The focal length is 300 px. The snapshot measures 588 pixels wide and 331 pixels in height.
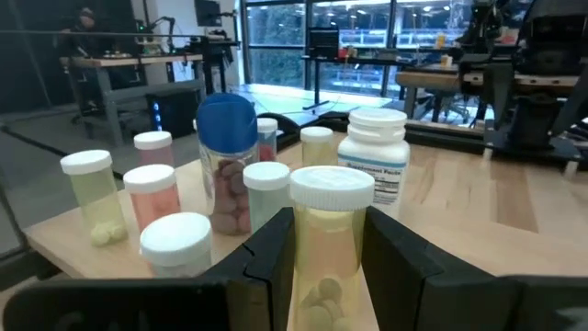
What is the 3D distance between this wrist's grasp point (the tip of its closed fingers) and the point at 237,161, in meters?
0.096

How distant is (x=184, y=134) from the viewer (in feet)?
10.558

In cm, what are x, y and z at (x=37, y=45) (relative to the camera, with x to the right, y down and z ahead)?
(-293.9, -139.0, 333.2)

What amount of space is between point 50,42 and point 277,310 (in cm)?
460.4

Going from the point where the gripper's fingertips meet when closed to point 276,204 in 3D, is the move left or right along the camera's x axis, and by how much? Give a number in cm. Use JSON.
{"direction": "left", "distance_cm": 2.2}

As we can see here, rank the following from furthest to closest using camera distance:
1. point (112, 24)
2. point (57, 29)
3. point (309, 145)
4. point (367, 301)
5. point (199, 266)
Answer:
point (57, 29) > point (112, 24) > point (309, 145) > point (367, 301) > point (199, 266)

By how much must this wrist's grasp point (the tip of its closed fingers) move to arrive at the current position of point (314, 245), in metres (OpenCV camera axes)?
(-0.005, 0.004, -0.018)

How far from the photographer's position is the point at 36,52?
10.978ft

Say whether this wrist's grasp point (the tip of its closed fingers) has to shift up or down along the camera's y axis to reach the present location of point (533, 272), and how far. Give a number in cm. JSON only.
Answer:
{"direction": "down", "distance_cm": 4.5}

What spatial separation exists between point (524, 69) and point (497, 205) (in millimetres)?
162

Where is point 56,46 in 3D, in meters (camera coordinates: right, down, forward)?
(-2.628, -1.333, 3.214)

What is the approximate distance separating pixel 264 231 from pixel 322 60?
12.107 feet

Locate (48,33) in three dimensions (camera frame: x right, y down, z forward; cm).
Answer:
(-272.1, -147.5, 322.0)

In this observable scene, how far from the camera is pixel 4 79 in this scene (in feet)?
10.655

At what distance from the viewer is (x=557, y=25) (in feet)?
1.016

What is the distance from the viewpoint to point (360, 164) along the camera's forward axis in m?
0.207

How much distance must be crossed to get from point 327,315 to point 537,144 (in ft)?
1.709

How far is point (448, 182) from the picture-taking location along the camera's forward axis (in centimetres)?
40.2

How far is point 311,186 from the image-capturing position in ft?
0.288

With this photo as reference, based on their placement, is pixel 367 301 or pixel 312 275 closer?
pixel 312 275

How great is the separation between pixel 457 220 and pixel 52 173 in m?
2.984

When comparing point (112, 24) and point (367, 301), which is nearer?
point (367, 301)

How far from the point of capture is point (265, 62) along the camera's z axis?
15.161 feet

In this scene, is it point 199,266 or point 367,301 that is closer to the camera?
point 199,266

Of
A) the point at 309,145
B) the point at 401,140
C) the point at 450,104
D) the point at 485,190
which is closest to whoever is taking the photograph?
the point at 401,140

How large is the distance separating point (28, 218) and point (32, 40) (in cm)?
266.4

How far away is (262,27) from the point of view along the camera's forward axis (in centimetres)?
447.4
